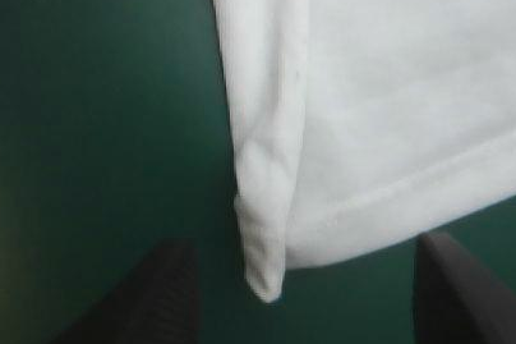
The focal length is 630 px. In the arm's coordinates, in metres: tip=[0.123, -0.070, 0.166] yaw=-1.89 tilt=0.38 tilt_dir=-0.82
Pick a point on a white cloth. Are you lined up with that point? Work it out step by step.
White cloth: at (457, 18)
Where the gripper would land: (259, 210)
Gap right in the image: about 0.075 m
Gap up in the image: about 0.061 m
Image right, in the arm's axes = (cos(yaw), sin(yaw)) = (cos(-1.89), sin(-1.89)) = (-0.314, -0.949)
Image up, in the arm's axes = (-sin(yaw), cos(yaw)) = (0.949, -0.314)
Move = gap right * image right + gap up * image up = 0.075 * (-0.314, -0.949) + 0.061 * (0.949, -0.314) = (0.034, -0.090) m
Target = tip + move = (0.123, -0.070) + (0.034, -0.090) = (0.157, -0.160) m
Distance to move = sqrt(0.034^2 + (-0.090)^2) = 0.096 m
Lined up (within 0.02 m)? 0.096 >= 0.02, so no
